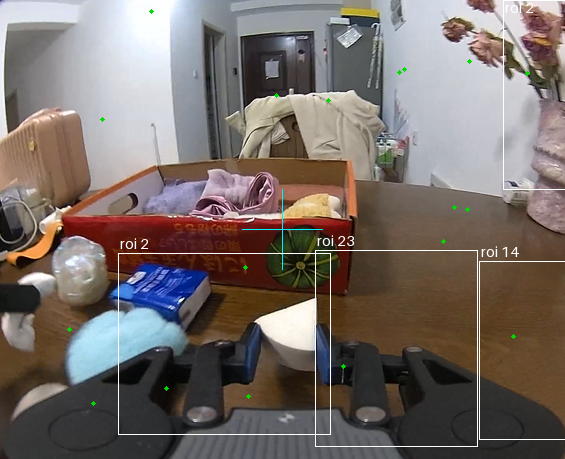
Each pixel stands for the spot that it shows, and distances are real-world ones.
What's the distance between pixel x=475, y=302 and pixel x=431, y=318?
approx. 0.057 m
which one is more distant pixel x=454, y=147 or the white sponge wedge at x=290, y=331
pixel x=454, y=147
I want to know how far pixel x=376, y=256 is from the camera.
approx. 0.289 m
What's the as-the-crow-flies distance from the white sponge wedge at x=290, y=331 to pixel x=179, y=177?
approx. 0.398 m
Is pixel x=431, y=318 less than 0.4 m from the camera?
yes
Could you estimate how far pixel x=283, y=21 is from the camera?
approx. 3.669 m
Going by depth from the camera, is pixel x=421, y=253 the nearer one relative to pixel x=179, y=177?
yes
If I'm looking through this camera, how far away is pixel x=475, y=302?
approx. 0.212 m
